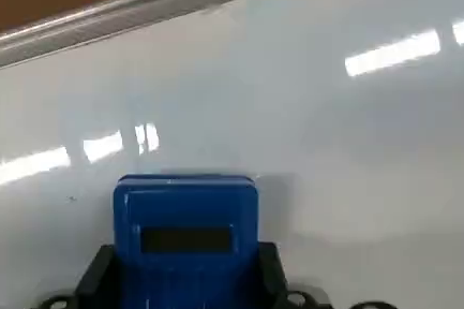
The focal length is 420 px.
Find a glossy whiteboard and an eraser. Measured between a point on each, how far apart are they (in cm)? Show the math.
Glossy whiteboard: at (353, 122), depth ≈ 16.9 cm
Eraser: at (184, 239), depth ≈ 13.7 cm
Difference in the image plane ≈ 7.6 cm
Depth difference = 16.9 - 13.7 = 3.2 cm
Straight-line distance = √(difference in the image plane² + depth difference²) = √(7.6² + 3.2²) = 8.2 cm
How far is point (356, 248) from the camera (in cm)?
16.6
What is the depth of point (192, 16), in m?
0.180
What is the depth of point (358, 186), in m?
0.167
